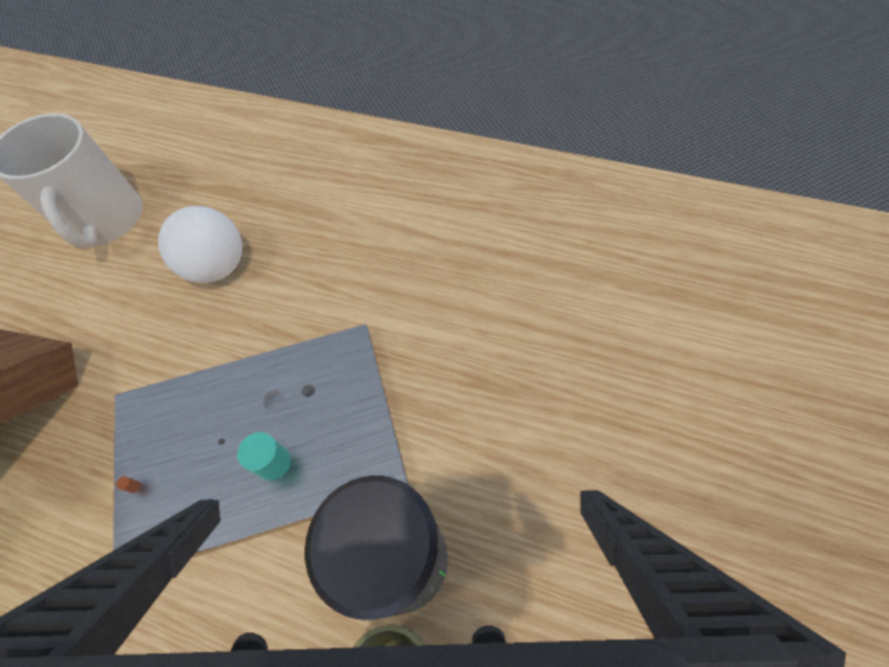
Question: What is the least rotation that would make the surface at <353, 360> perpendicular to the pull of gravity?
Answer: 0°

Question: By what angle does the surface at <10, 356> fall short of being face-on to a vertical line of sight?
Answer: 43°

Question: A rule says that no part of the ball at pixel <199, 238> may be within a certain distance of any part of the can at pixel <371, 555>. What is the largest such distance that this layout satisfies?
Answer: 24.7 centimeters

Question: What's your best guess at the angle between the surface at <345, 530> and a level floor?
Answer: 0°

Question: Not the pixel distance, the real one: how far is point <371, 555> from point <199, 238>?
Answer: 30.5 centimeters

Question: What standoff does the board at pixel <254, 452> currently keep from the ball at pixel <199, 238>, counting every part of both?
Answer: 8.0 centimeters

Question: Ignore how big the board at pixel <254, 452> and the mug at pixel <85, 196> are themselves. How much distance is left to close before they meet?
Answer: 14.4 centimeters

